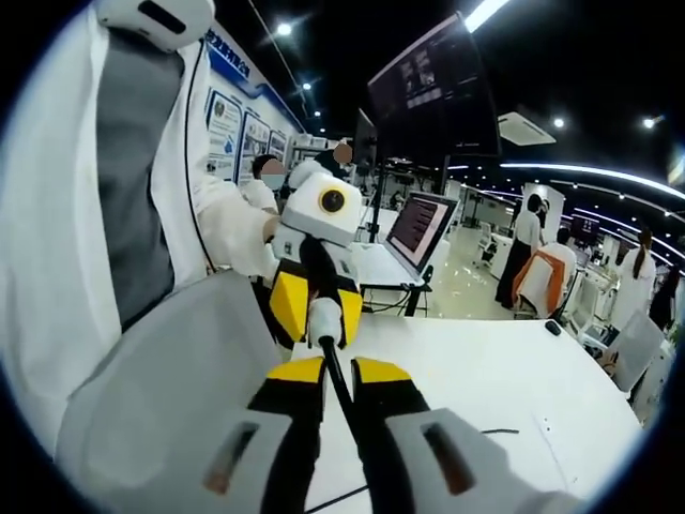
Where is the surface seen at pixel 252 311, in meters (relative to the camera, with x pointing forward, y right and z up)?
(0.367, -0.160, -0.096)

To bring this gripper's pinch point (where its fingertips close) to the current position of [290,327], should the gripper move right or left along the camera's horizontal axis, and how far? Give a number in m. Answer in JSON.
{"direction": "left", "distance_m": 0.041}

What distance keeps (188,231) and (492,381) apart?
0.709 m

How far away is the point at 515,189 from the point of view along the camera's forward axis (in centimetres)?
441.4

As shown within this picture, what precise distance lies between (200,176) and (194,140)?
6.1 cm

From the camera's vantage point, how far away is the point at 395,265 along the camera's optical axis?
693 millimetres

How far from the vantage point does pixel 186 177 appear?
0.239 metres

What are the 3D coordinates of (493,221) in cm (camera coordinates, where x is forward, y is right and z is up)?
(456.2, 369.4, 87.0)

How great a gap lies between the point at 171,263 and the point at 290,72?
11.351 feet

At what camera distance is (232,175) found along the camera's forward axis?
7.124 feet

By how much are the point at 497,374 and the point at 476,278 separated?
136.46 inches

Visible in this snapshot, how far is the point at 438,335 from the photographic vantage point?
1.981ft

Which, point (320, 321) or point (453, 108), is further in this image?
point (453, 108)

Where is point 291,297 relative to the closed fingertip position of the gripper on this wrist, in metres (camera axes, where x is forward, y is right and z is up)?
(0.035, -0.042, 0.032)

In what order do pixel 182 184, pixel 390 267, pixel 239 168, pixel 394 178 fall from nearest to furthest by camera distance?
pixel 182 184
pixel 390 267
pixel 239 168
pixel 394 178

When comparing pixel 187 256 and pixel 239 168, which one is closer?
pixel 187 256

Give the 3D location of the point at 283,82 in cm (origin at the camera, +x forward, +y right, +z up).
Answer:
(259.7, -91.4, 265.7)

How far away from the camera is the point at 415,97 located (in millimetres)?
513

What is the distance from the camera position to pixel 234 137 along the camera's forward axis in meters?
2.003

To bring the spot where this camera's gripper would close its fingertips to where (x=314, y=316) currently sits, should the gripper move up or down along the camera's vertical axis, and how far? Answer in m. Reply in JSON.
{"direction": "up", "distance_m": 0.022}

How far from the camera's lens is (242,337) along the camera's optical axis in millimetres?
328

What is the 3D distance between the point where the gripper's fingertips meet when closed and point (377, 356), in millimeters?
426

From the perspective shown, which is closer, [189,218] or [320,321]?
[320,321]

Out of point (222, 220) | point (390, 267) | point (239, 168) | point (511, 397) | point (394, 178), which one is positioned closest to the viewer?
point (222, 220)

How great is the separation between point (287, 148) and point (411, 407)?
4333 mm

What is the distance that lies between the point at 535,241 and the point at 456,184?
130.09 inches

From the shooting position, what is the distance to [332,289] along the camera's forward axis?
186 millimetres
